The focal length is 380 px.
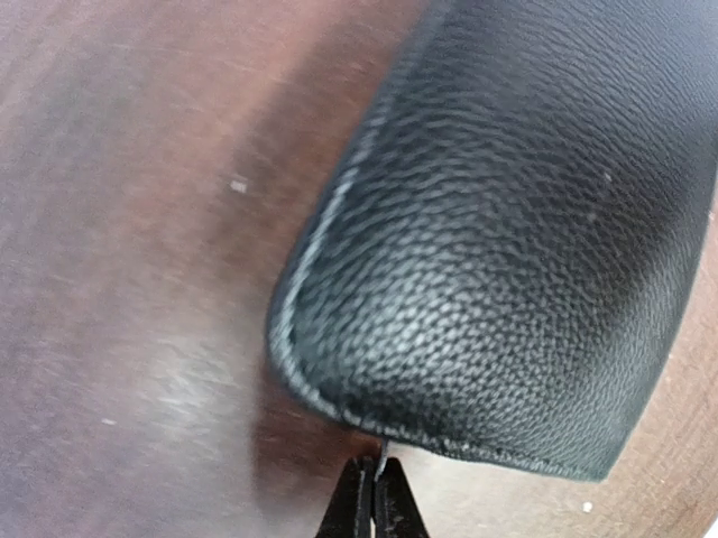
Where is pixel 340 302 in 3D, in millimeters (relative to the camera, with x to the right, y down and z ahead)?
(-6, 5, 79)

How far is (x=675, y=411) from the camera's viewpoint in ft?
0.373

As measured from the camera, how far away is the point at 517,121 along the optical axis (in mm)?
81

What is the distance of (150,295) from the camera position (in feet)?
0.278

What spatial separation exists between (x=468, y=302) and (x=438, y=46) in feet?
0.203

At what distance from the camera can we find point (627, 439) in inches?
4.27

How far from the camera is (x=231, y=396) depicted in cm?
8.9

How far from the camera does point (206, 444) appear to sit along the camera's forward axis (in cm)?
8.9

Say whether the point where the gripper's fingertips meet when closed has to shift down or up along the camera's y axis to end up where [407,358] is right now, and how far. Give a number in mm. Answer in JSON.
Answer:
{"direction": "up", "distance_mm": 36}

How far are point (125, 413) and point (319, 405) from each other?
0.057 m

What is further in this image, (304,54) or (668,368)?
(668,368)

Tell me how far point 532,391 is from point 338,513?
55 mm

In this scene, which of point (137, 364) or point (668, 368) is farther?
point (668, 368)

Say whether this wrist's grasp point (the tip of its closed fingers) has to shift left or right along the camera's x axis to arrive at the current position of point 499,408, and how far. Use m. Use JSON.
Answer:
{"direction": "right", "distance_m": 0.031}

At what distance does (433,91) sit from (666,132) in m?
0.079

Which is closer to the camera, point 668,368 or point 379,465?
point 379,465

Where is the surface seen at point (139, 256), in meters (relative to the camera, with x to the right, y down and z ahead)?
(-0.058, -0.006, 0.083)

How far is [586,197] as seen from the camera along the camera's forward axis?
8.5cm

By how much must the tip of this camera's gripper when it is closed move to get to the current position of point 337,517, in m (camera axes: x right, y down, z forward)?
(-0.007, -0.005, -0.028)

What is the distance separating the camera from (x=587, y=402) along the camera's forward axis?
0.298ft

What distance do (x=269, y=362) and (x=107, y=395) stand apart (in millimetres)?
50

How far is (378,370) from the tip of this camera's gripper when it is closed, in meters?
0.036

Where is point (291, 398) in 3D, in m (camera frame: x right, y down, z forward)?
(-0.020, 0.030, 0.092)

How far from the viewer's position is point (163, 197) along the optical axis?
0.083 metres
